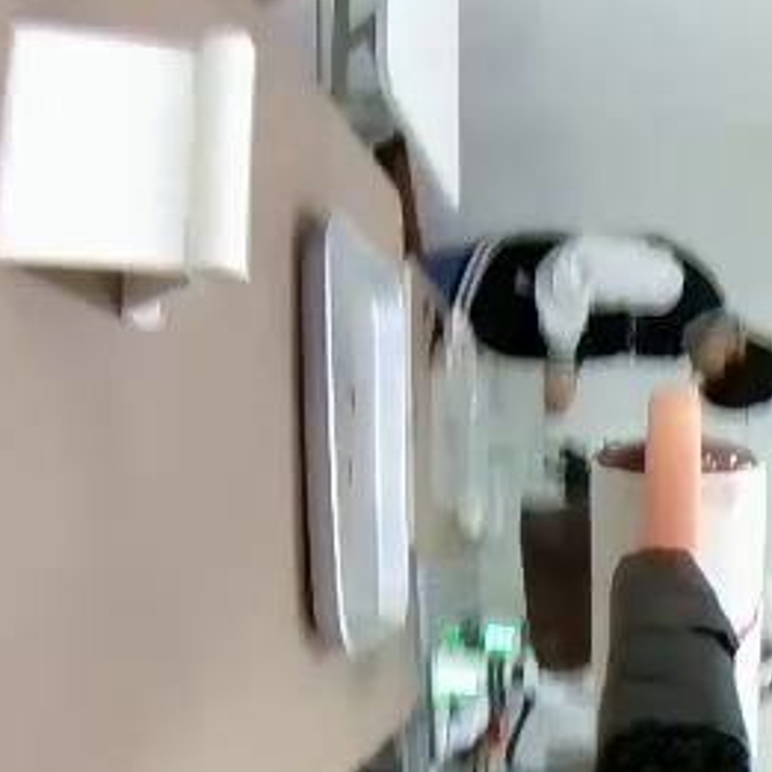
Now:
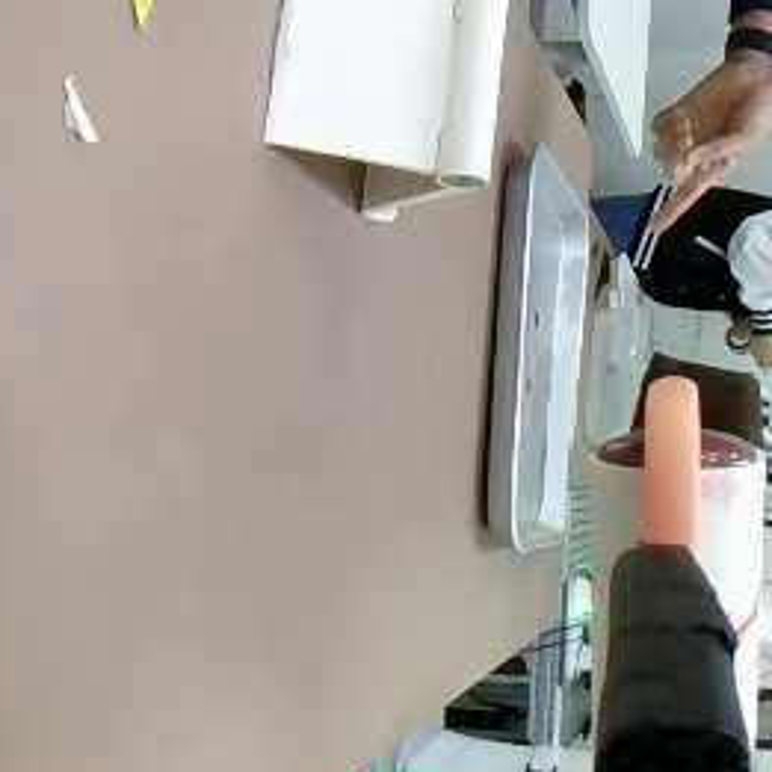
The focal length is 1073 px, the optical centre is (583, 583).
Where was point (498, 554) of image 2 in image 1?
[331, 658]
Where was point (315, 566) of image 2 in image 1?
[109, 721]
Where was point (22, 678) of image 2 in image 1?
out of view
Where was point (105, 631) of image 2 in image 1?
out of view
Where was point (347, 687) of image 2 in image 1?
out of view
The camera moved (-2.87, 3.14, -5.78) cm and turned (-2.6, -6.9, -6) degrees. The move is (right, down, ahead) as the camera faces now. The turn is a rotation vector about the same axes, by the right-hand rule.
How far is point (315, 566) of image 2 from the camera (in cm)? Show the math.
Match in image 1: (109, 721)
Lens distortion: too large to triangulate
Depth by eye ~ 55.8 cm
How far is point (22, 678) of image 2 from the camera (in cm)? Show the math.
Match in image 1: out of view, so can't triangulate
Depth by eye ~ 31.7 cm
